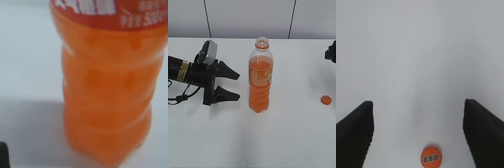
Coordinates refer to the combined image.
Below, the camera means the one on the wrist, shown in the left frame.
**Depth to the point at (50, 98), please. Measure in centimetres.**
roughly 21.3 centimetres

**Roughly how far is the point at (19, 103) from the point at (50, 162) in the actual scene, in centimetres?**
roughly 5.6 centimetres

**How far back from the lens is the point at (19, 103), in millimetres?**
roughly 209 millimetres

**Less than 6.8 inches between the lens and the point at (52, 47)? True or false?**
false

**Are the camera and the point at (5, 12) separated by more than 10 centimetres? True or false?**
true

